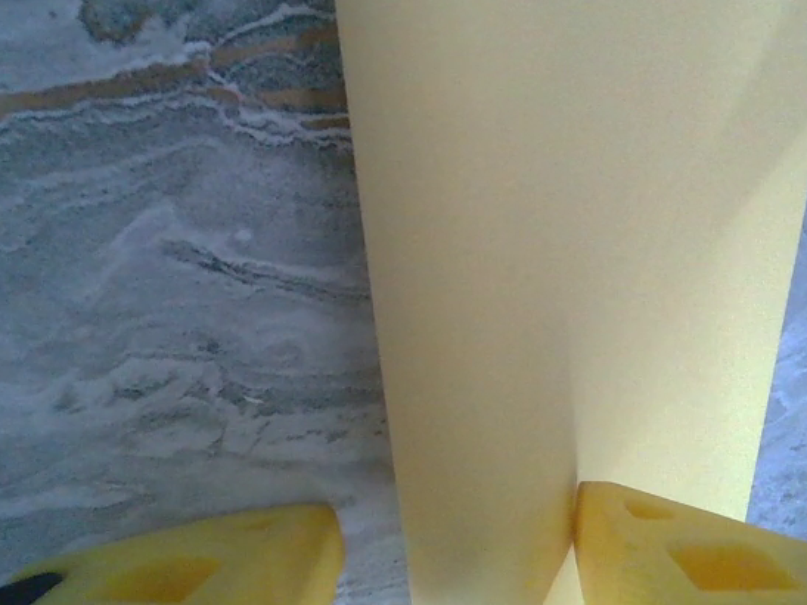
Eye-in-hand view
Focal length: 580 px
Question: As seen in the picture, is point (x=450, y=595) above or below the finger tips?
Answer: Below

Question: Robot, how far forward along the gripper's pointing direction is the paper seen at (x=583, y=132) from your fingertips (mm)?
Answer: 15 millimeters

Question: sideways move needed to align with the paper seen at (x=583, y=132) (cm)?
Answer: Right: 2.0 centimeters

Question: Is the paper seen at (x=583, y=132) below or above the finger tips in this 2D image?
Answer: Above

